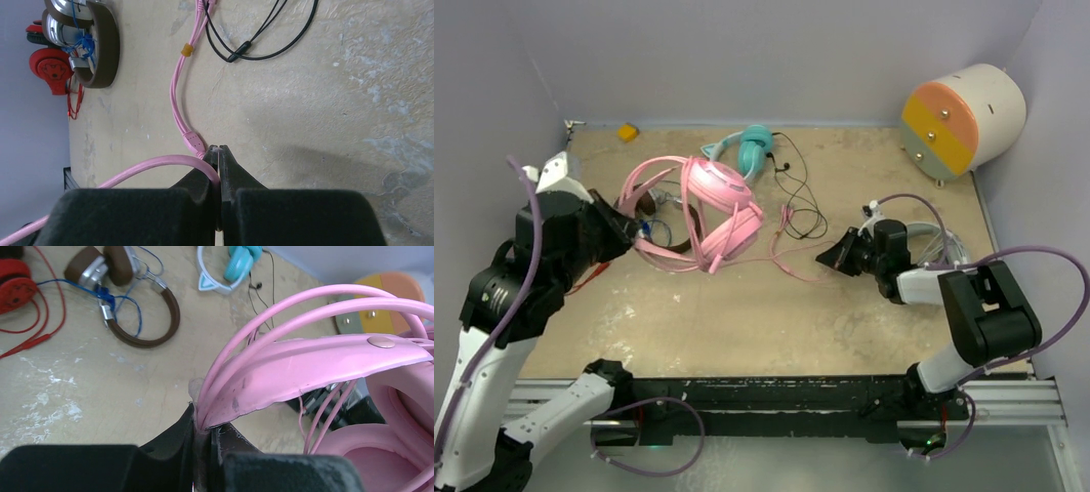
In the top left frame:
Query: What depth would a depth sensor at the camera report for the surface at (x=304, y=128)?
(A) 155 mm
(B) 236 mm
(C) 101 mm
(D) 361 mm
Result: A
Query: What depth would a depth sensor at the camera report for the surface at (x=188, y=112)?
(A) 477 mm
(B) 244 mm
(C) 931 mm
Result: B
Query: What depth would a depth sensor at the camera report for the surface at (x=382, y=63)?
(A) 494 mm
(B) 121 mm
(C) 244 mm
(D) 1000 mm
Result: B
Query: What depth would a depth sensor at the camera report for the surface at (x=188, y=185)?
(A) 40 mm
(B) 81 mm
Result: B
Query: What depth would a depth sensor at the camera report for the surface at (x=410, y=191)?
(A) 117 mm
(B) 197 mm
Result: A
